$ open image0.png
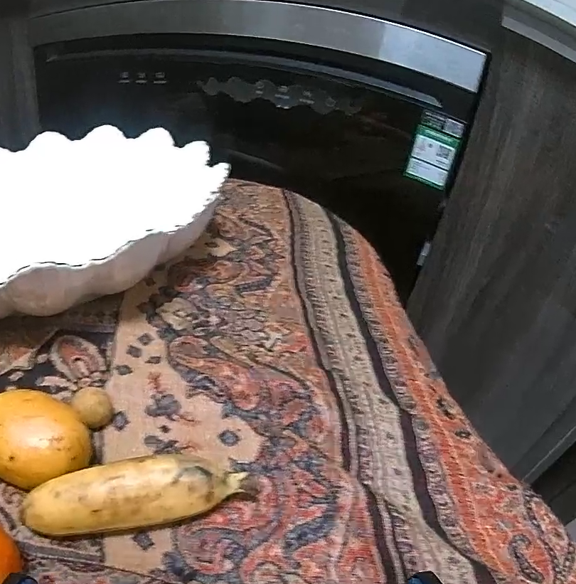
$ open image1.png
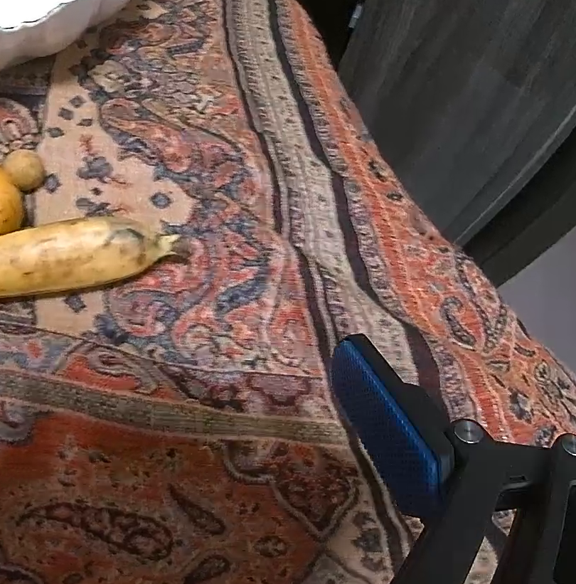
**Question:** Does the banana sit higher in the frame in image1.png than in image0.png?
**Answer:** Yes.

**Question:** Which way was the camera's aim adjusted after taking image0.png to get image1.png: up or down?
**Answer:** Down.

